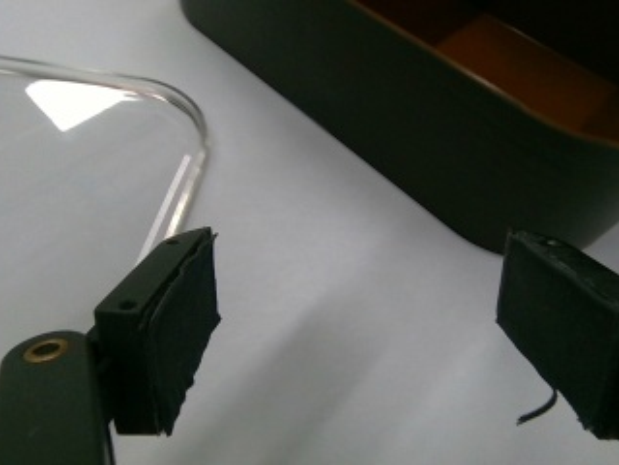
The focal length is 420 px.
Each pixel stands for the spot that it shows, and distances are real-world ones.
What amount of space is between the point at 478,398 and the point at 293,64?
0.144 m

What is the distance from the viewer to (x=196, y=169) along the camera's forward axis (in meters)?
0.176

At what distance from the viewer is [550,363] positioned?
3.08 inches

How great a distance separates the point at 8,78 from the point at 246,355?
6.94 inches

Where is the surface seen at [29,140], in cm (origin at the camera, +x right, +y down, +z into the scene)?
(-11.9, -3.9, 18.2)

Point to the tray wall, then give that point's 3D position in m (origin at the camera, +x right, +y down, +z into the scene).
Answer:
(451, 165), at (0.048, -0.023, 0.141)

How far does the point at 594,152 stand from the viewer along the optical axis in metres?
0.105

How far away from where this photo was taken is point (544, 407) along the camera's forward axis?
0.424ft

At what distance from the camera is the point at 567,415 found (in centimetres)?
12.9

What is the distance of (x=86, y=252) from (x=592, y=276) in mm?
156

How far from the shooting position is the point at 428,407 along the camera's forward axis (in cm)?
13.1

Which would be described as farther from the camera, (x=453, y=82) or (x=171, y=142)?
(x=171, y=142)

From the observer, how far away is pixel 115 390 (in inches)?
2.62

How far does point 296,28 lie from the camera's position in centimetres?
16.0

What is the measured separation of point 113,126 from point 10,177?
44 millimetres

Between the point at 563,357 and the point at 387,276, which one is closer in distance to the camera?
the point at 563,357

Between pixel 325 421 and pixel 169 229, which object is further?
pixel 169 229

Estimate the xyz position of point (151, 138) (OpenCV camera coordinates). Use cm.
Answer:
(-6.8, -4.1, 18.4)
